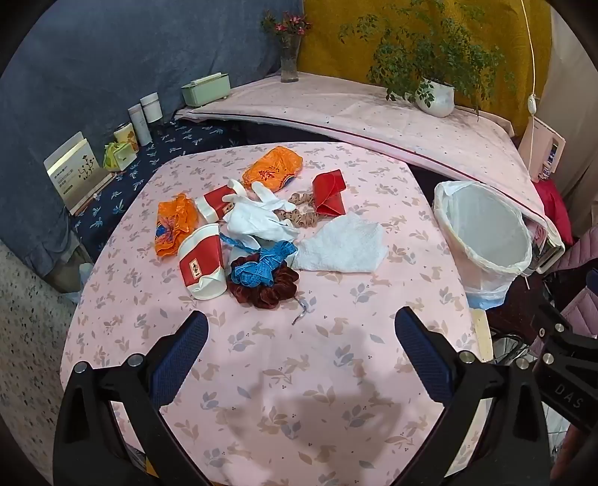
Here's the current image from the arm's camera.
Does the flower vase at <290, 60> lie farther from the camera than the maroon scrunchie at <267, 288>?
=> yes
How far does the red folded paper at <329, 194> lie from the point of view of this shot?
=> Looks like 342 mm.
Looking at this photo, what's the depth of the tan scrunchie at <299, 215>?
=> 361 mm, roughly.
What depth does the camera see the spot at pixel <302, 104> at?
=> Around 699 mm.
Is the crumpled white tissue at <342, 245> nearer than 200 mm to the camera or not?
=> no
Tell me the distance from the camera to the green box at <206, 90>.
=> 746 mm.
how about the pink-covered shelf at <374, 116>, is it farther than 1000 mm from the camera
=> no
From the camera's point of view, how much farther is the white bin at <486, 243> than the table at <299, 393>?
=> The white bin at <486, 243> is 233 mm farther back.
